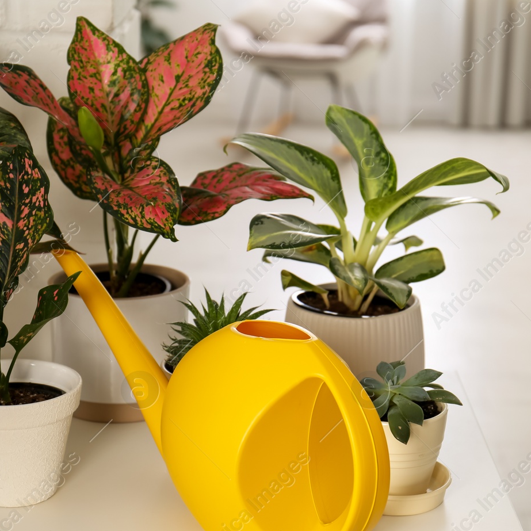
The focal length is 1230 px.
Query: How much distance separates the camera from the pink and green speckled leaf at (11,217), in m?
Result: 0.982
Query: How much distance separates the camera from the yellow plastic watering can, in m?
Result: 0.920
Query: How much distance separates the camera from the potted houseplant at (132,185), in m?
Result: 1.053
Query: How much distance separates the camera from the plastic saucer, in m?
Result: 1.018
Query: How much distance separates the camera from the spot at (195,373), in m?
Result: 0.947
